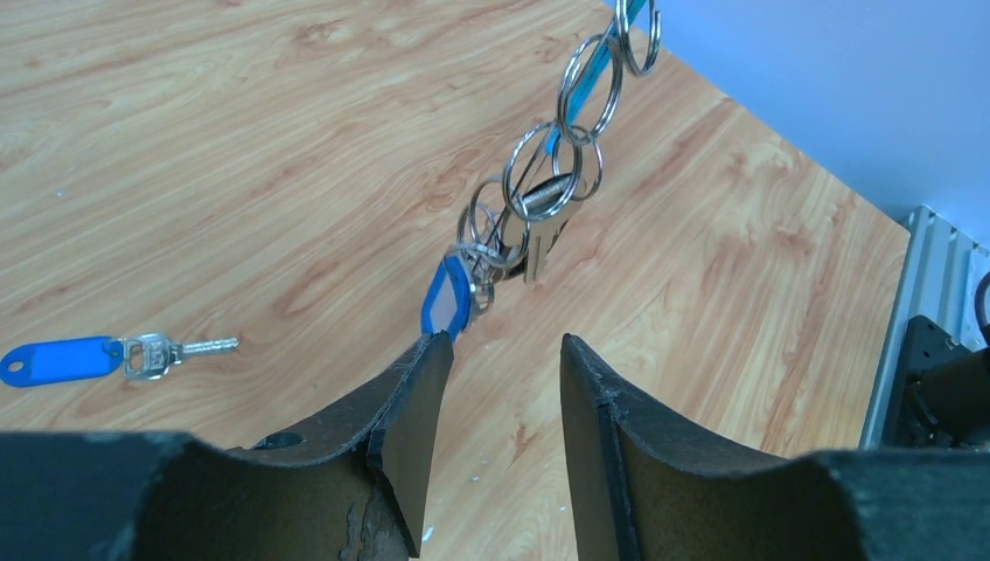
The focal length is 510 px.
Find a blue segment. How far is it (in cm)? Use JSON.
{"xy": [77, 359], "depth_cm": 24.9}
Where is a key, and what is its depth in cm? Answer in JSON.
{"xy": [162, 353], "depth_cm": 26.4}
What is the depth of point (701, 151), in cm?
52.2
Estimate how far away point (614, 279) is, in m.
0.39
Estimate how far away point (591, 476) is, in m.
0.09
